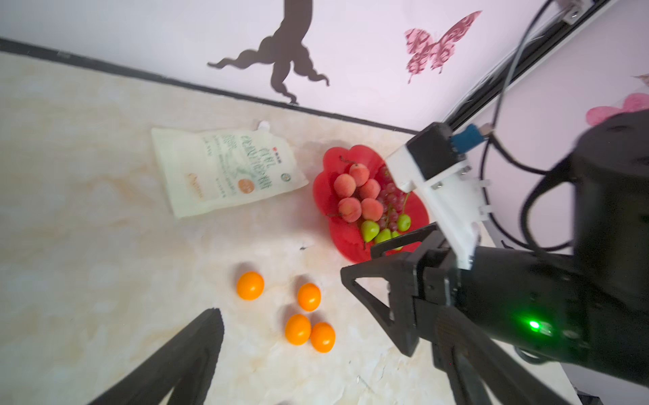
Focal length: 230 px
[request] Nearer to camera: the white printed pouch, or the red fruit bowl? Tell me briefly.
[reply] The white printed pouch is nearer the lens.
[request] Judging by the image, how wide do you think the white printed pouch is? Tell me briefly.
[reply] 12.4 centimetres, roughly.
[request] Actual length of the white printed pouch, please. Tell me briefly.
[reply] It's about 20.5 centimetres long.
